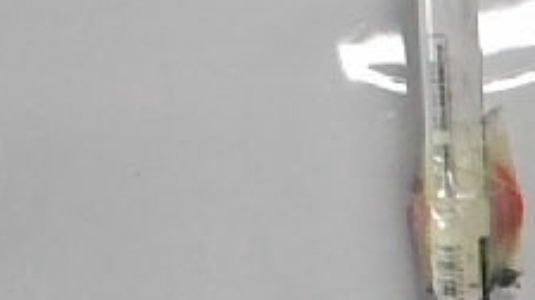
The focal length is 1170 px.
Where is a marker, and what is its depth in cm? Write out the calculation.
Pixel: (460, 232)
Opposite edges: (424, 186), (488, 183)
Size in pixels = √((488 − 424)² + (186 − 183)²) = 64 px
Real size ≈ 1.6 cm
Depth = focal length × real size ÷ size in pixels = 1170 × 1.6 ÷ 64 = 29.2 cm
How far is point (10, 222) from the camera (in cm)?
30.9
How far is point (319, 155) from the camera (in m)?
0.314
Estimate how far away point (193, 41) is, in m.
0.307
